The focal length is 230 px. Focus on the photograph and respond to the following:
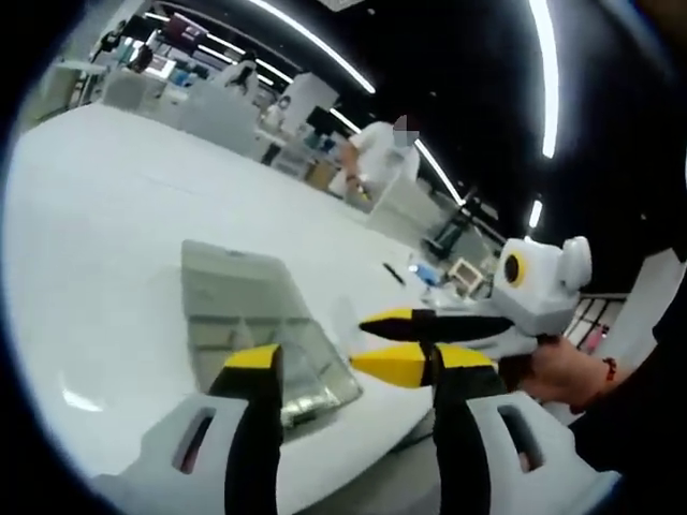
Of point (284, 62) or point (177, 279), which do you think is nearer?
point (177, 279)

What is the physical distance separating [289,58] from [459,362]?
5.539 meters

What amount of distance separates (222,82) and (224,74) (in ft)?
0.299

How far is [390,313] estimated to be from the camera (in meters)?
0.195

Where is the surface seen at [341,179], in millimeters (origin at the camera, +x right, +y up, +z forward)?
(-86, 518, 1617)

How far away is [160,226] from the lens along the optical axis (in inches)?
10.61

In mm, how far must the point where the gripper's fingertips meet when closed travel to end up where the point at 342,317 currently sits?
295

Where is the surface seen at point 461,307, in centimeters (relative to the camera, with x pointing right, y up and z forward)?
(9.9, -5.3, 19.0)

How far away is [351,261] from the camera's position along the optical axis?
68.3 cm

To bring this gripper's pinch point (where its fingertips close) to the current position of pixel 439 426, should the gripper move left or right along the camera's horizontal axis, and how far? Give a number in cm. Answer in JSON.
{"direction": "right", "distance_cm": 3.5}

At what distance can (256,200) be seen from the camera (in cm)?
61.5

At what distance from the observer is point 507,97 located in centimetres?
201.5

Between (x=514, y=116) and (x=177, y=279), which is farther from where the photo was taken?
(x=514, y=116)

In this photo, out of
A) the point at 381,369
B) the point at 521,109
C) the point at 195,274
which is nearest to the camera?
the point at 381,369

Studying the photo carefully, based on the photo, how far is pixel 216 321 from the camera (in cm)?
18.7

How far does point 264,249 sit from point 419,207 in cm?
121.2

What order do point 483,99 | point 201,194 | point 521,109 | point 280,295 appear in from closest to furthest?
1. point 280,295
2. point 201,194
3. point 521,109
4. point 483,99

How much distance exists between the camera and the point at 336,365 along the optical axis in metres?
0.245

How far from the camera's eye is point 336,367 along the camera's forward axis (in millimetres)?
243

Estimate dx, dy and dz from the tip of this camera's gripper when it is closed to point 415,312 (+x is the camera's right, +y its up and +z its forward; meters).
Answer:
(0.057, -0.004, 0.066)

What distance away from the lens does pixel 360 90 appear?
427.3 cm

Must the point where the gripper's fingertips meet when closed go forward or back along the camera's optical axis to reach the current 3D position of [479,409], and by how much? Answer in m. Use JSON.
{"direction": "back", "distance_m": 0.072}

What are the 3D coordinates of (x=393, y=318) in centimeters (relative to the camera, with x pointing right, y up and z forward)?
(3.4, -5.8, 18.8)

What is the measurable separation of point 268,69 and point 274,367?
569.9cm

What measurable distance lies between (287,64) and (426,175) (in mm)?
4135

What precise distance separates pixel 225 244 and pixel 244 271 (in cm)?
11.4
